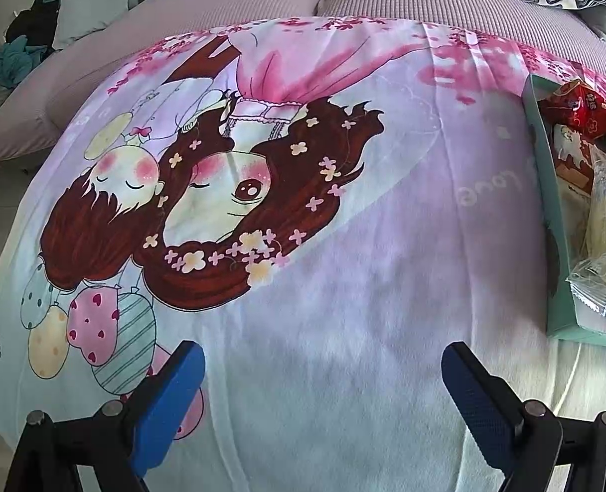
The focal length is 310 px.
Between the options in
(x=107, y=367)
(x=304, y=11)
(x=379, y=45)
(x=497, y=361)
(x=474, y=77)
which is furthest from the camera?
(x=304, y=11)

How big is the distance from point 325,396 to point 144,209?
190 millimetres

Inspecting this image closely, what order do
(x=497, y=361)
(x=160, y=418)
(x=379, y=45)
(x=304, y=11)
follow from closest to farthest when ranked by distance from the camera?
(x=160, y=418) < (x=497, y=361) < (x=379, y=45) < (x=304, y=11)

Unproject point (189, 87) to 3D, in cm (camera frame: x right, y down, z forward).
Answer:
(-11.8, -16.2, 26.9)

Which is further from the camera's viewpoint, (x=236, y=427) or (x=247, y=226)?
(x=247, y=226)

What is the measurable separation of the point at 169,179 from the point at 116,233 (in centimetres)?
6.1

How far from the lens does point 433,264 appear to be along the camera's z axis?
0.163m

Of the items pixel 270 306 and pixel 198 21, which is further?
pixel 198 21

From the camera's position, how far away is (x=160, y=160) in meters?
0.239

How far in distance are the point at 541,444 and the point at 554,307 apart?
0.389ft

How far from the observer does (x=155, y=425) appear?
0.223 ft

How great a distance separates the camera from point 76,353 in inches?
6.88

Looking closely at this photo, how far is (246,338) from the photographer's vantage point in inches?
6.45

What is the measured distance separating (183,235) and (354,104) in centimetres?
16.5

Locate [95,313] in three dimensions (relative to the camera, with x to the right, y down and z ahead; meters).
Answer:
(-0.154, 0.048, 0.185)

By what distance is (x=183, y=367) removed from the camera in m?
0.093

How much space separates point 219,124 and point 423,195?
175mm

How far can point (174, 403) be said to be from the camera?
0.083 metres

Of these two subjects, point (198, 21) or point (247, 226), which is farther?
point (198, 21)

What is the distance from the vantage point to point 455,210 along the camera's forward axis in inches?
6.83

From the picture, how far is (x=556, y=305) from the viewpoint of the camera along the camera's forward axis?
12.5 cm

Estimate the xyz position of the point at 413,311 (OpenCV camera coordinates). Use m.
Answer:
(0.059, 0.035, 0.154)

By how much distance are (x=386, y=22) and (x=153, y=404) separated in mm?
415
